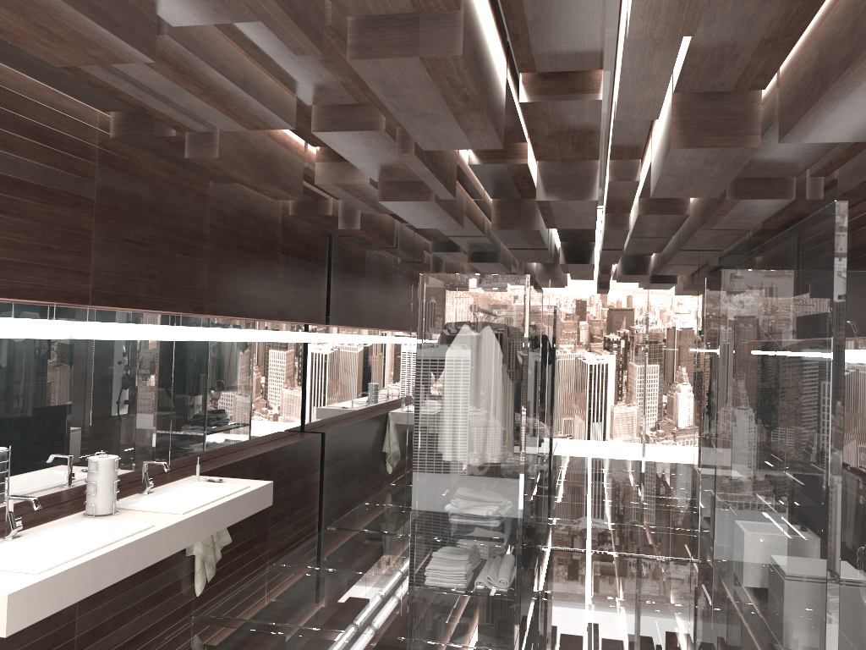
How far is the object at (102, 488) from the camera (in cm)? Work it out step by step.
Opposite edges: (103, 452), (99, 515)
True span ≈ 28.2 cm
Span in the image = sqrt((103 - 99)^2 + (515 - 452)^2) = 63 px
Focal length ≈ 750 px
Depth = focal length * true span / span in the image = 750 * 28.2 / 63 = 335.7 cm
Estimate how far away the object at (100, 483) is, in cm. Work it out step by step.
Opposite edges: (103, 451), (100, 515)
True span ≈ 28.4 cm
Span in the image = sqrt((103 - 100)^2 + (515 - 451)^2) = 64 px
Depth = focal length * true span / span in the image = 750 * 28.4 / 64 = 332.8 cm
